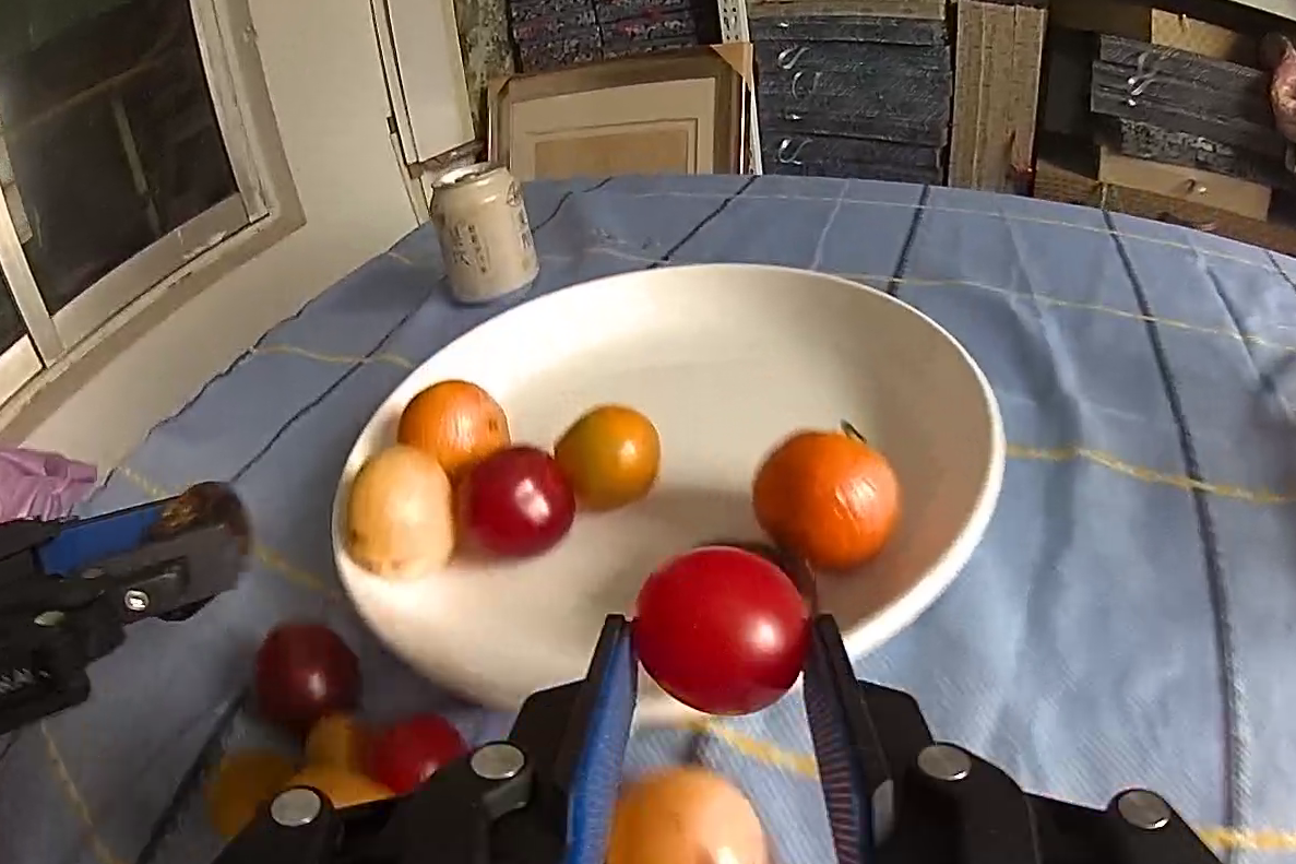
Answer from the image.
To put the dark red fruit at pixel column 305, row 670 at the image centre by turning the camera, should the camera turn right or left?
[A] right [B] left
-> [B]
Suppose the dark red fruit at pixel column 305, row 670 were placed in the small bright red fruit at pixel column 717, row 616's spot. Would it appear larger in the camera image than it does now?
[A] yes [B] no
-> [A]
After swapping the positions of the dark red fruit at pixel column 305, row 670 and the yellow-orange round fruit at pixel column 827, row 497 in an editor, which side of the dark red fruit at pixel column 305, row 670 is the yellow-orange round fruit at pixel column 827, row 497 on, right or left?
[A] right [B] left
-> [B]
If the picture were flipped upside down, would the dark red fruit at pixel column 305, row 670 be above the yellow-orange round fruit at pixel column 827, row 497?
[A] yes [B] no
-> [A]
